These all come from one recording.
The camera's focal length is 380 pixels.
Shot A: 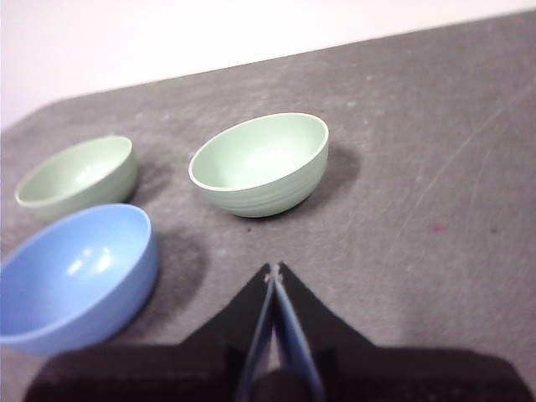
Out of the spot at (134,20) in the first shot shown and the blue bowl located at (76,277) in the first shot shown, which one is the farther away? The spot at (134,20) in the first shot shown.
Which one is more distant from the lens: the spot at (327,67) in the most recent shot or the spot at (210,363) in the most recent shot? The spot at (327,67) in the most recent shot.
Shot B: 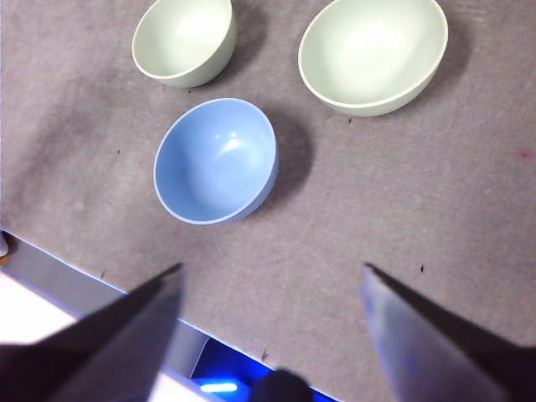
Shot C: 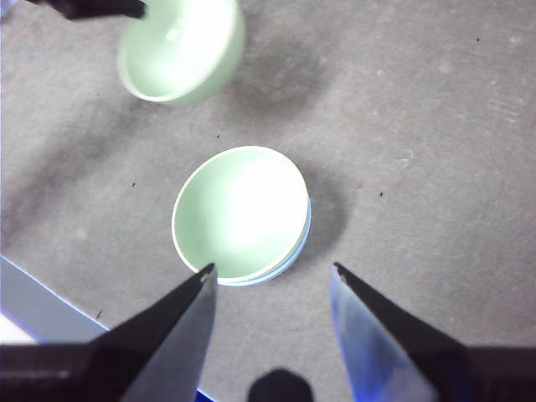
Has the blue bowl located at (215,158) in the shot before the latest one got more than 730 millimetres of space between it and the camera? No.
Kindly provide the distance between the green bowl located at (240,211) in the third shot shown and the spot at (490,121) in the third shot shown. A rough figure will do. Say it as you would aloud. Two hundred eighty-nine millimetres.
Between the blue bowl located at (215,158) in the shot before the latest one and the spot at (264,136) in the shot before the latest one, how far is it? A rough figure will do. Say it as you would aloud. Seventy-five millimetres.
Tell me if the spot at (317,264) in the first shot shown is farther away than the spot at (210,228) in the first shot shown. No.
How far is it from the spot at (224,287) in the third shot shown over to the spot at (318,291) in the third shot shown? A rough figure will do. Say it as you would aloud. Ninety-eight millimetres.
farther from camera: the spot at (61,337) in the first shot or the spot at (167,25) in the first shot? The spot at (167,25) in the first shot.
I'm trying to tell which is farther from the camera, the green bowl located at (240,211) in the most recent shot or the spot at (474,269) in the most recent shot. The green bowl located at (240,211) in the most recent shot.
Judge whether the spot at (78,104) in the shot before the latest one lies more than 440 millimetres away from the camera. Yes.
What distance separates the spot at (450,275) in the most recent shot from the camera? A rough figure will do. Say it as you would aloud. Three hundred fifty-six millimetres.
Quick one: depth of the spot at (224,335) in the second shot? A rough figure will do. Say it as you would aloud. Three hundred seventy-five millimetres.
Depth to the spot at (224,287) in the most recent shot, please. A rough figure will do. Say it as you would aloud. Three hundred ninety-seven millimetres.
